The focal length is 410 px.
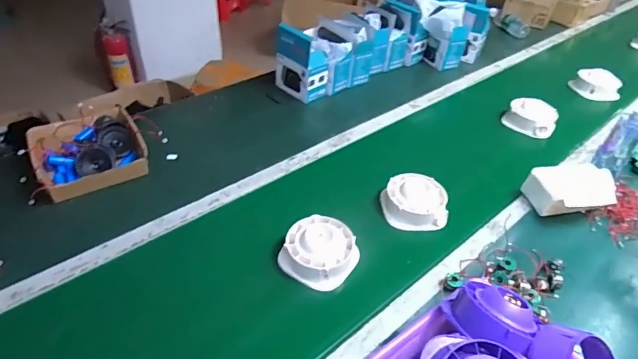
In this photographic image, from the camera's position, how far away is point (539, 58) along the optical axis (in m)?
1.811

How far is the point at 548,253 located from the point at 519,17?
1.273 meters

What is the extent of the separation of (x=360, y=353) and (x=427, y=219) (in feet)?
1.081

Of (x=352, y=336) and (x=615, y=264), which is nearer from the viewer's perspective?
(x=352, y=336)

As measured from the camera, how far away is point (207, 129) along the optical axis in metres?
1.111

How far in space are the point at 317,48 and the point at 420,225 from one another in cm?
60.0

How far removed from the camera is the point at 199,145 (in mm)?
1073

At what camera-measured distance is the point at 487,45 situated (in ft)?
5.026

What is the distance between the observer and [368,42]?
1.216 meters

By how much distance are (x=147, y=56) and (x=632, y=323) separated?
2.211 m

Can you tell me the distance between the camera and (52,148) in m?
0.883

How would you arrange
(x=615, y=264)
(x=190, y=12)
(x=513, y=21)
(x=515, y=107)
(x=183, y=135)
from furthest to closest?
1. (x=190, y=12)
2. (x=513, y=21)
3. (x=515, y=107)
4. (x=183, y=135)
5. (x=615, y=264)

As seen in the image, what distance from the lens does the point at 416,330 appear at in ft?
2.102

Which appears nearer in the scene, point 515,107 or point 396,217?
point 396,217

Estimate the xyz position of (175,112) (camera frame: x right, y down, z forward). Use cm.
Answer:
(-39.0, -18.1, 112.2)

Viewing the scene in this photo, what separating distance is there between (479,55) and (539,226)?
30.55 inches

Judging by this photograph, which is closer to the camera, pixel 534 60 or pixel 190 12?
pixel 534 60

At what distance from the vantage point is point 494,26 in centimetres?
164.3

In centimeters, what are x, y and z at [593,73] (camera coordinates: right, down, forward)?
(90.0, -34.6, 135.1)

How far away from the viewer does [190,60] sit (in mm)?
2260

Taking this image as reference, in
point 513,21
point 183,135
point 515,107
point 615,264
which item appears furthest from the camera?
point 513,21

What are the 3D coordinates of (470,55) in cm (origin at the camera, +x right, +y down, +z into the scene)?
(52.6, -43.0, 143.1)

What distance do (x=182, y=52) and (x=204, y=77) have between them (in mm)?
500
